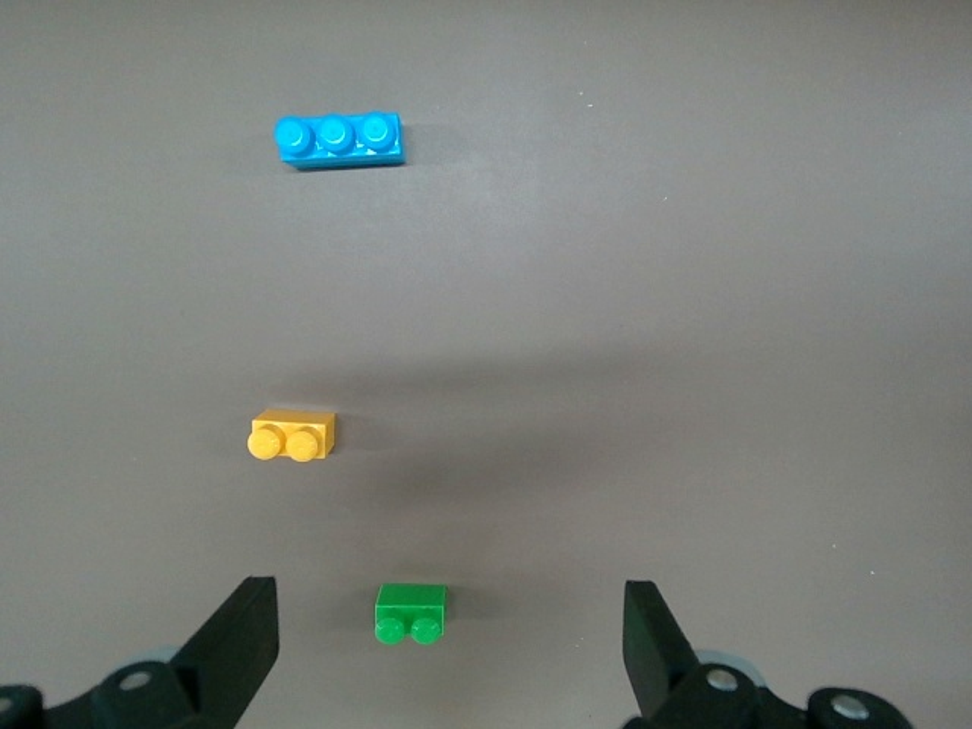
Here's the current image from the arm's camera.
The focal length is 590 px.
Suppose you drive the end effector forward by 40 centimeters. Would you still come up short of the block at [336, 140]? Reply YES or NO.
NO.
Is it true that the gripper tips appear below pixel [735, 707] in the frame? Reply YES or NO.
NO.
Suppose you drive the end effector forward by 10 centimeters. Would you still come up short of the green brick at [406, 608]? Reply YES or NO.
YES.
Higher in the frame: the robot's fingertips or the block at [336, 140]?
The block at [336, 140].
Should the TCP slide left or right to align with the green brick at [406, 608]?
Left.
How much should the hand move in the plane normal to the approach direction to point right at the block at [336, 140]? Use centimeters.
10.8 centimeters left, 21.2 centimeters up.
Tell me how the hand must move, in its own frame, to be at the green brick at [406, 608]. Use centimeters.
6.8 centimeters left, 18.6 centimeters down, 35.7 centimeters forward.
